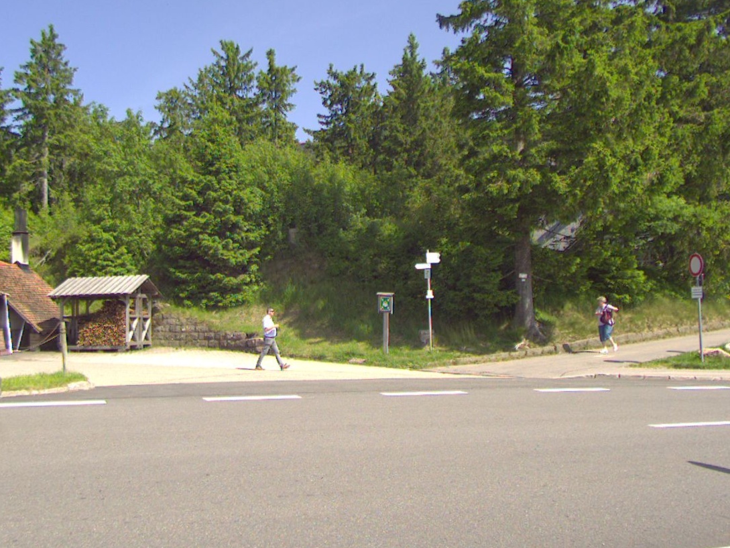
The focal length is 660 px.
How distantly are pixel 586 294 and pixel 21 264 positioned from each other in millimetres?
23752

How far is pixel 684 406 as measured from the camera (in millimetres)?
9939

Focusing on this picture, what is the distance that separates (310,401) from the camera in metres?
9.36

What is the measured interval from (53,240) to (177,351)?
54.7ft

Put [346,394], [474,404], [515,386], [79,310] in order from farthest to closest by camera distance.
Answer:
[79,310], [515,386], [346,394], [474,404]

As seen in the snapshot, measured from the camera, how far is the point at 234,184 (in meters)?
29.6

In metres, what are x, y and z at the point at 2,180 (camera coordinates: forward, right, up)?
(57.26, -33.52, 8.38)

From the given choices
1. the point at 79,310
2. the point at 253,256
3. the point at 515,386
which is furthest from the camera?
the point at 253,256

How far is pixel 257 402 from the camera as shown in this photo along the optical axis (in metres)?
8.88

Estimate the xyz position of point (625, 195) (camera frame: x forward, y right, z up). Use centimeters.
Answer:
(2311, 836, 244)

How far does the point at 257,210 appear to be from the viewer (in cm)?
3036

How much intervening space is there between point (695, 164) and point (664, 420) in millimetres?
20713

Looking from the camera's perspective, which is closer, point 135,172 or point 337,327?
point 337,327

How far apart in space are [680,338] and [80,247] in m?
23.6

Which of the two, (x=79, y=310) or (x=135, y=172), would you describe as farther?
(x=135, y=172)

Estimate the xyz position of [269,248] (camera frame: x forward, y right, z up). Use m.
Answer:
(28.81, -4.23, 1.07)

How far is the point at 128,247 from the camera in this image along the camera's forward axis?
29.8 metres

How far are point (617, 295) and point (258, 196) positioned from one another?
15.1 meters

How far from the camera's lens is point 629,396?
10666 mm

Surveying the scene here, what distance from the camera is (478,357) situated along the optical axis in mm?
21166

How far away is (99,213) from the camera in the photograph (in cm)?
2878

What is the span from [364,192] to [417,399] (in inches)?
930
